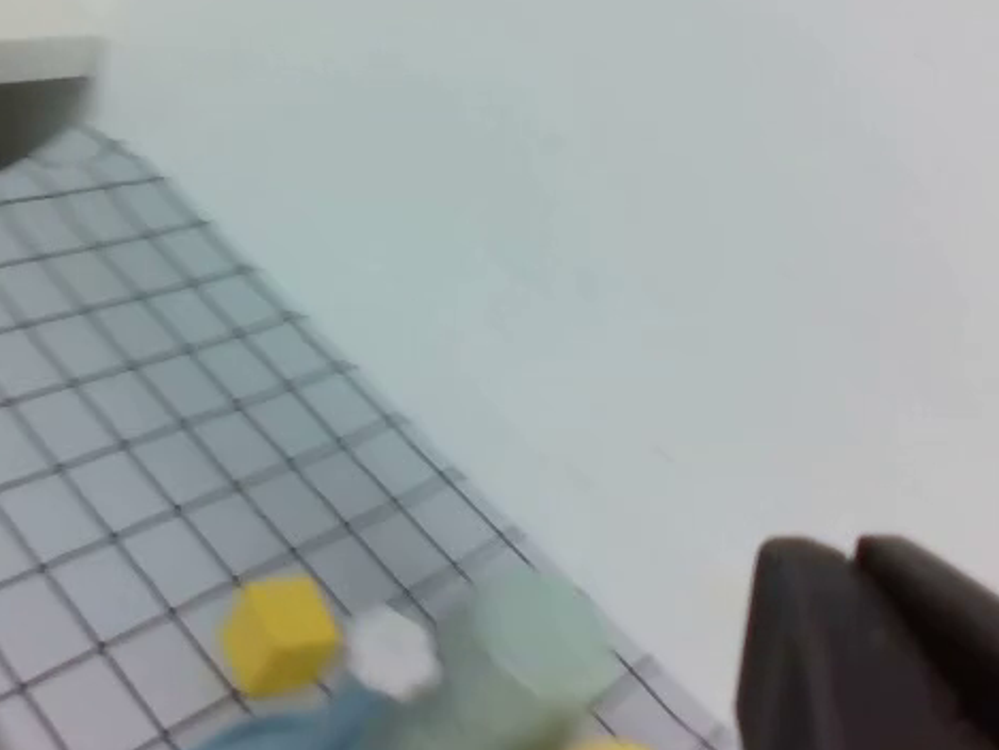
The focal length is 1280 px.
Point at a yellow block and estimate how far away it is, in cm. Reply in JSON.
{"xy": [280, 636], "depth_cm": 49.5}
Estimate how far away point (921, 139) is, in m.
0.468
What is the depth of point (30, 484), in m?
0.546
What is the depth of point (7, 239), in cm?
65.1
